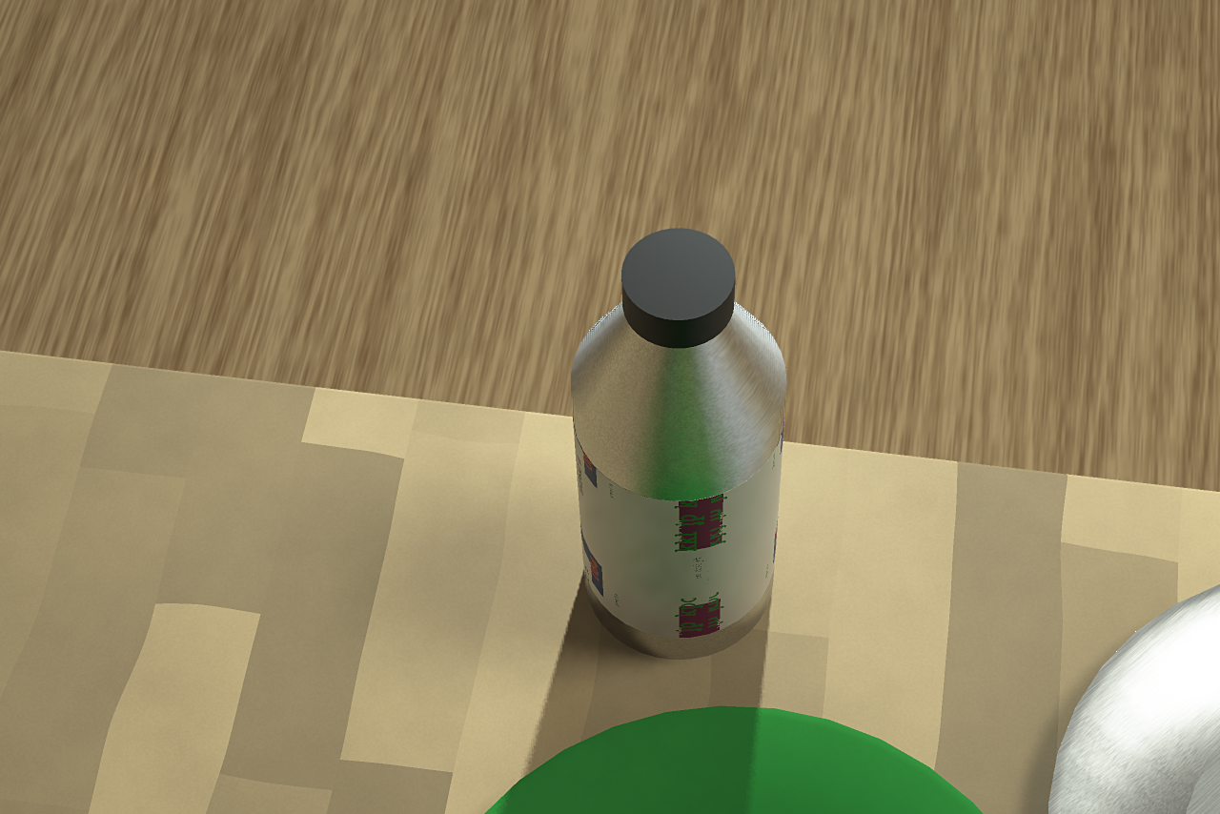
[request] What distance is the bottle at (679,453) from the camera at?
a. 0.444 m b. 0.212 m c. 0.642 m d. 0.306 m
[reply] c.
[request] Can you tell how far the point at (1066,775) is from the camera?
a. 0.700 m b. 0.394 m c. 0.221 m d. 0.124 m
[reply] a.
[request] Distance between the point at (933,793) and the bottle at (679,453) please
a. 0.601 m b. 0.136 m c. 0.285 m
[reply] b.
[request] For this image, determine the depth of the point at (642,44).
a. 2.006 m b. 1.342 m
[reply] a.
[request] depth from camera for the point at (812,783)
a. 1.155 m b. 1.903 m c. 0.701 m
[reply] c.
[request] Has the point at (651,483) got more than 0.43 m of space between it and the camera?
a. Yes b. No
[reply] a.
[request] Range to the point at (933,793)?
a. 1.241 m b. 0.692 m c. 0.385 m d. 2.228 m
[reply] b.
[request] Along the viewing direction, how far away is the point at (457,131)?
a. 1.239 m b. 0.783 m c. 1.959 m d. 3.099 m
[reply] c.
